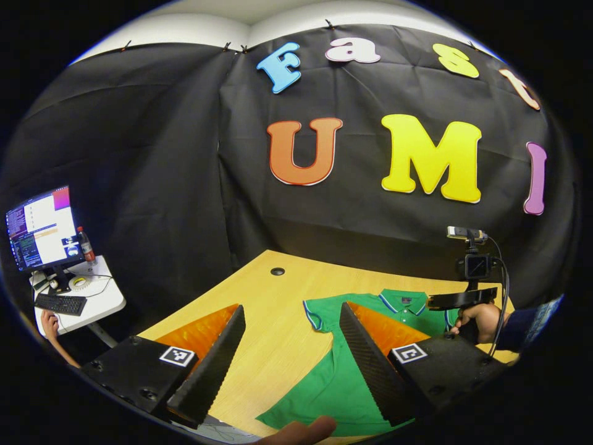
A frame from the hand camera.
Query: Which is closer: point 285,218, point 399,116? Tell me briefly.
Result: It looks like point 399,116 is nearer.
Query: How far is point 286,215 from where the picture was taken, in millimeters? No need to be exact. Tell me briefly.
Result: The camera is 774 mm from point 286,215.
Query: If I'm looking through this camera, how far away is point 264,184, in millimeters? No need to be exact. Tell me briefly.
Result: About 788 mm from the camera.
